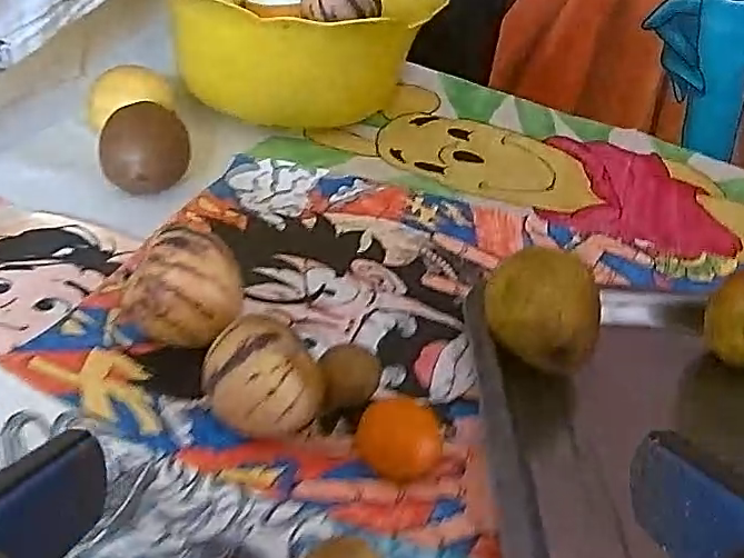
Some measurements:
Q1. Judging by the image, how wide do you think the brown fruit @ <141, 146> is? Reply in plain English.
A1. To fit around the brown fruit @ <141, 146>, the fingers should spread 55mm.

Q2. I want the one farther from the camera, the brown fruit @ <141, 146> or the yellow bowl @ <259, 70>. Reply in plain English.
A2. Ranking the brown fruit @ <141, 146> and the yellow bowl @ <259, 70> by depth, the farther comes out as the yellow bowl.

